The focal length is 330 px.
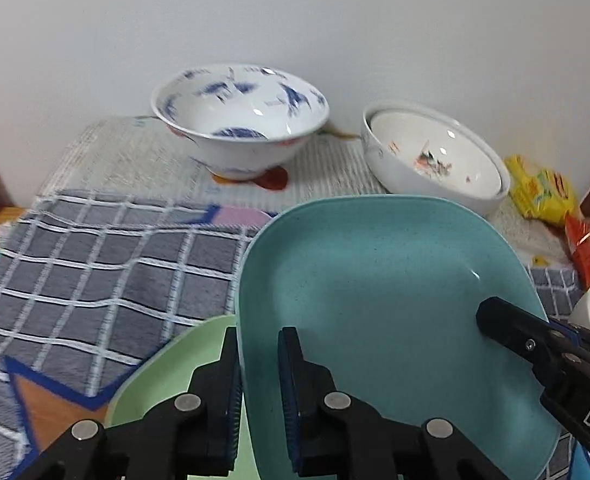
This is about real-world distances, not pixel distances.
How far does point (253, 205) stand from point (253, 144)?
7.2 cm

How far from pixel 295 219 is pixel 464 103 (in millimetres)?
426

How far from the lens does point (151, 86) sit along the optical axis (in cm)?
38.6

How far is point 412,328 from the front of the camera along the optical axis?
0.146 metres

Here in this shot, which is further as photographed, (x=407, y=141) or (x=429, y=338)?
(x=407, y=141)

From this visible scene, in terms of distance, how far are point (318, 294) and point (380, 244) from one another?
4.1 cm

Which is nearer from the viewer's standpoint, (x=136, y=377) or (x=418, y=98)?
(x=136, y=377)

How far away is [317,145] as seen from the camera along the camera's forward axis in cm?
42.2

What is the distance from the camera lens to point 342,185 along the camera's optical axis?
37.2 cm

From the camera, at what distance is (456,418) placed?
0.123 metres

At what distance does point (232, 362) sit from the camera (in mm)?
93

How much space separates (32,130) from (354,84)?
49.9 centimetres

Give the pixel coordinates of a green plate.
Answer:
(178, 386)

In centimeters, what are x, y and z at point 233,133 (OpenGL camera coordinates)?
(-7.1, 12.7, -37.8)

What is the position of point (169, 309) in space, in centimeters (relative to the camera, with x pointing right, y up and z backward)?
(-9.1, -5.0, -22.8)

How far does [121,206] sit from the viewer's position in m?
0.291

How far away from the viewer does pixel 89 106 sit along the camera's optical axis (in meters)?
0.390

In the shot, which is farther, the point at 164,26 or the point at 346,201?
the point at 164,26
